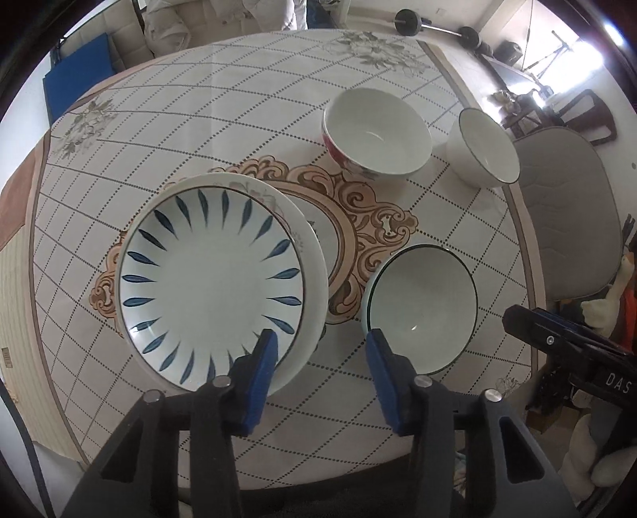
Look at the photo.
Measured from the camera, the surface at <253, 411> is 71 mm away.
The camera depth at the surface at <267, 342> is 104 mm.
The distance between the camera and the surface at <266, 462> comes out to 218 mm.
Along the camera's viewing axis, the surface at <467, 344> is 194 mm out.
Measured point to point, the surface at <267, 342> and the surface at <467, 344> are 189 mm apart.
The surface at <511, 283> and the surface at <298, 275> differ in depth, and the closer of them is the surface at <298, 275>.
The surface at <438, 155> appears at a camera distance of 279 mm.
